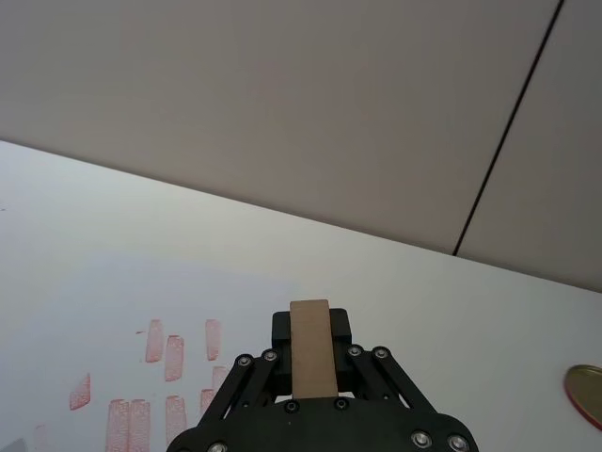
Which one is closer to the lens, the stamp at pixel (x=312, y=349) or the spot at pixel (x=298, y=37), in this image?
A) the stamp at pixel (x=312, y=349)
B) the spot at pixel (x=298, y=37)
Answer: A)
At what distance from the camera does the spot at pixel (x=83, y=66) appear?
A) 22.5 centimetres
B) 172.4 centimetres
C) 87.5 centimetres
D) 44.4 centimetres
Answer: D)
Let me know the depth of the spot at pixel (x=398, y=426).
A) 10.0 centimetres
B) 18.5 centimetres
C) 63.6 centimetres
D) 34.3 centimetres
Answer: A)
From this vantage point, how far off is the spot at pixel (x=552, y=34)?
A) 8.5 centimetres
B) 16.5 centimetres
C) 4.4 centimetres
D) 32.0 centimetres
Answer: D)
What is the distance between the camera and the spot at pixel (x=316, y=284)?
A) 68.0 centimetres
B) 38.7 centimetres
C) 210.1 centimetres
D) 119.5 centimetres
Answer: B)
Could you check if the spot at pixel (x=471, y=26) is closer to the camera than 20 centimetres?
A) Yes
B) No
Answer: B)
